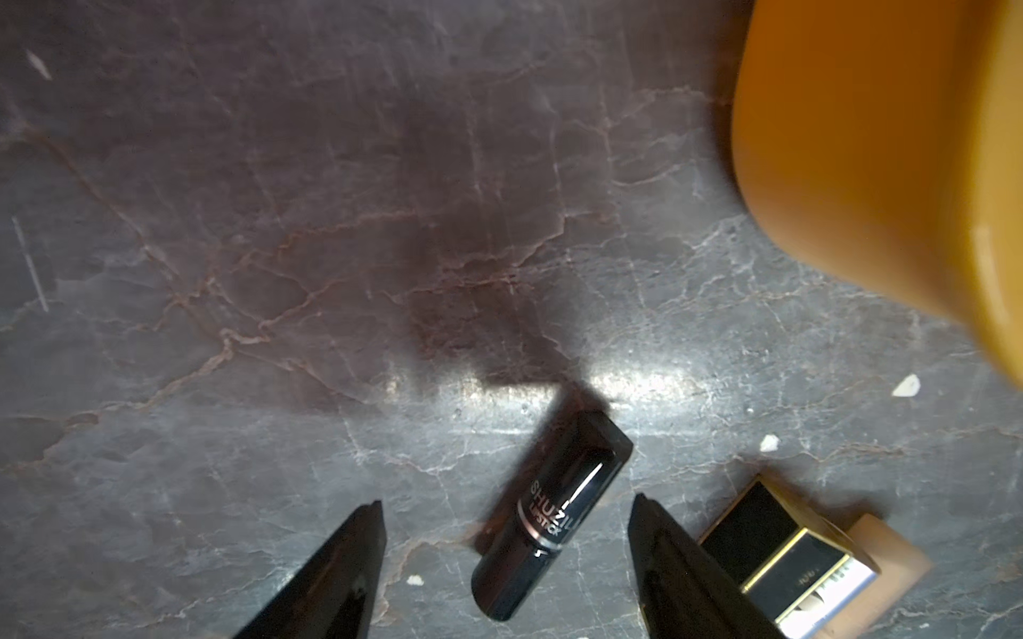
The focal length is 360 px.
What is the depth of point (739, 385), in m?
0.121
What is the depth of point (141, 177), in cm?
9.5
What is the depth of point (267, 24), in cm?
8.5
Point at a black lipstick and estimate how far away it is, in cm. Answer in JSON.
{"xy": [591, 453], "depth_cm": 10.6}
